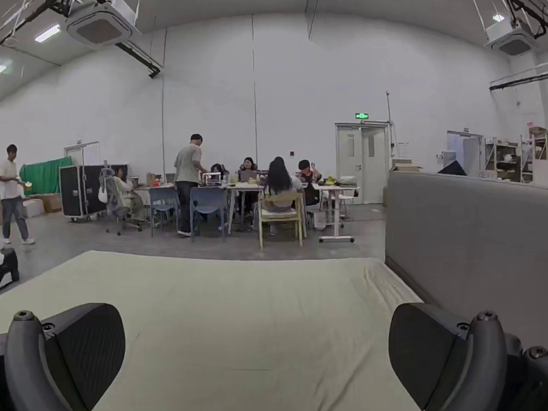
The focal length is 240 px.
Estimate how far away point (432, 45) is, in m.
5.117
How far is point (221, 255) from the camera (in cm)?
281.5
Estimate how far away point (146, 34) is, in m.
5.842
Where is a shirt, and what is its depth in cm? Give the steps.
Position in the image: (185, 162)
Endpoints: (185, 181), (188, 144)
Apparent span = √((188 - 185)² + (181 - 144)²) = 37 px
True span ≈ 61.4 cm
Depth = focal length · true span / apparent span = 240 · 61.4 / 37 = 398.3 cm
